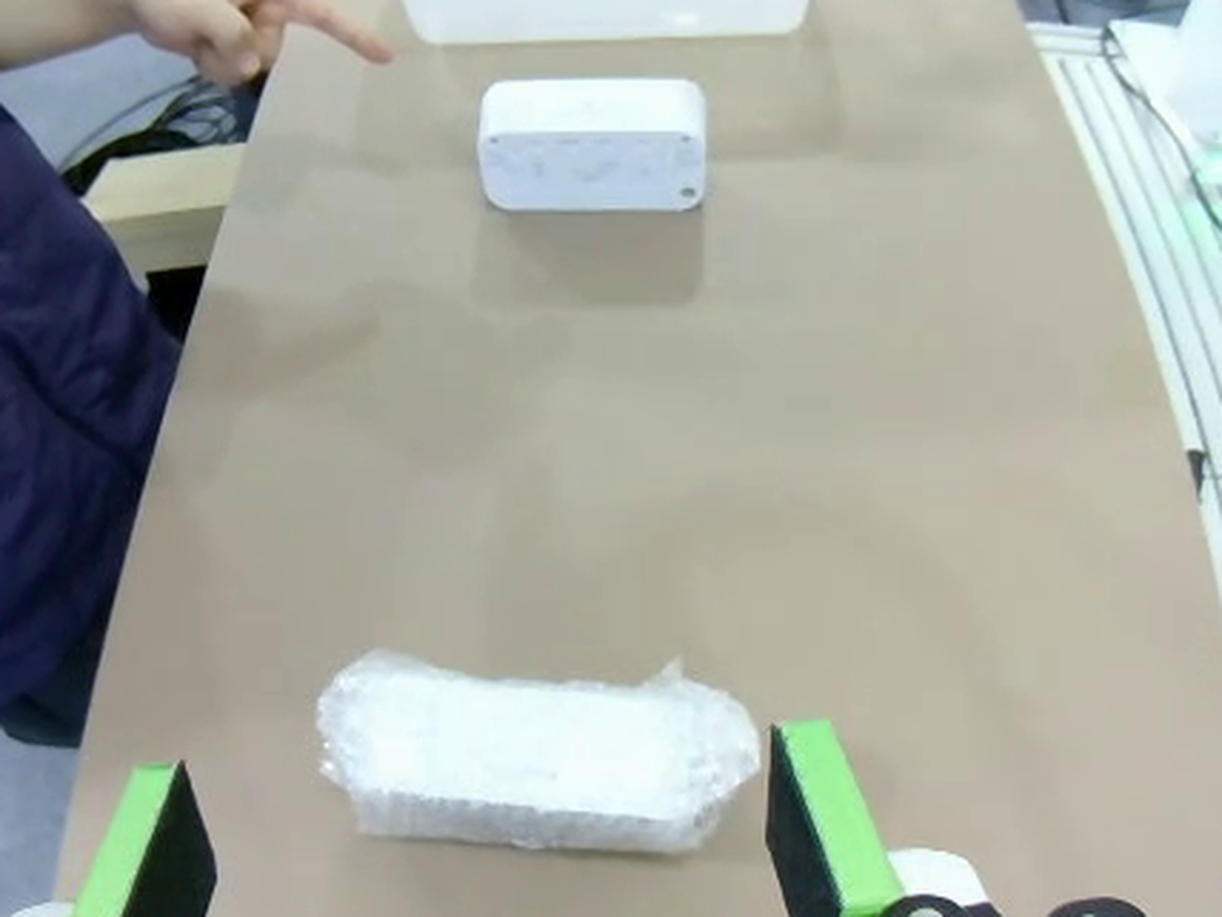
Input: Reading the photo row by row from the top, which of the wrapped clock at (538, 758) or the unwrapped clock at (595, 147) would you reach first?
Output: The unwrapped clock.
Input: A laser rangefinder at the camera fires one pulse that strikes both the unwrapped clock at (595, 147) and the wrapped clock at (538, 758). Does the reflection off the unwrapped clock at (595, 147) come back later?
Output: Yes.
